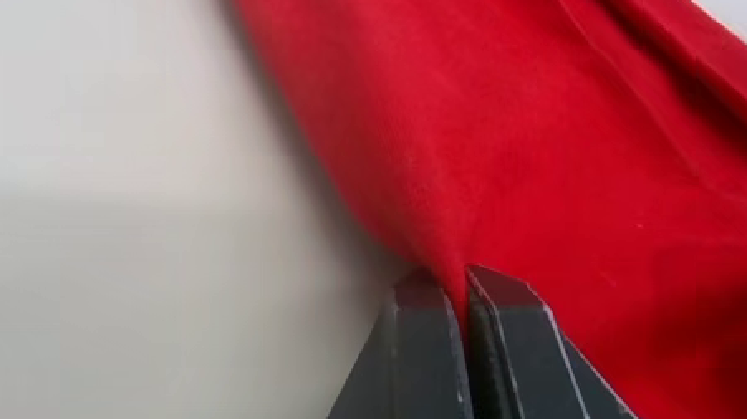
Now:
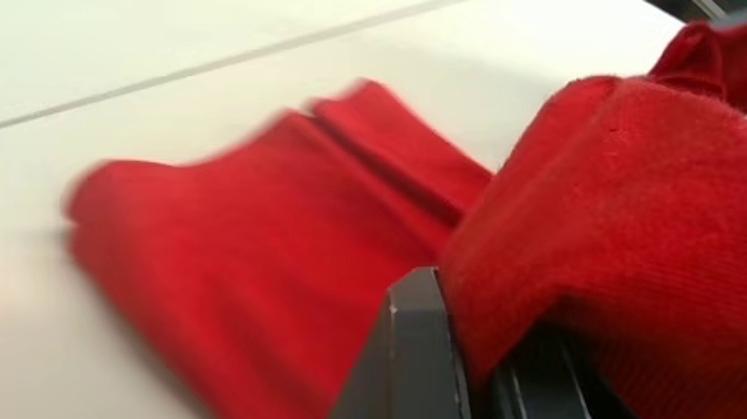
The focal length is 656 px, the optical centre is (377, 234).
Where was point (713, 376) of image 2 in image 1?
on the gripper
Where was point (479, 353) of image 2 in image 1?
on the gripper
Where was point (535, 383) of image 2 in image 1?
on the gripper
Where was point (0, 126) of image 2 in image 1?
out of view
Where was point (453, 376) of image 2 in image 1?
on the gripper
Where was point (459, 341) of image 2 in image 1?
on the gripper
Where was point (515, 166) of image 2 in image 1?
on the gripper
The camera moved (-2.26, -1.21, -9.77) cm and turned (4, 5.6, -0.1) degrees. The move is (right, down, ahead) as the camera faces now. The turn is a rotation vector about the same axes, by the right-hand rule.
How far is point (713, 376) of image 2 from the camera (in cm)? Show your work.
Match in image 1: it moves with the camera, so can't triangulate
Estimated depth ≈ 6.5 cm
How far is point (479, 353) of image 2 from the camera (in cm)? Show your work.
Match in image 1: it moves with the camera, so can't triangulate
Estimated depth ≈ 6.7 cm
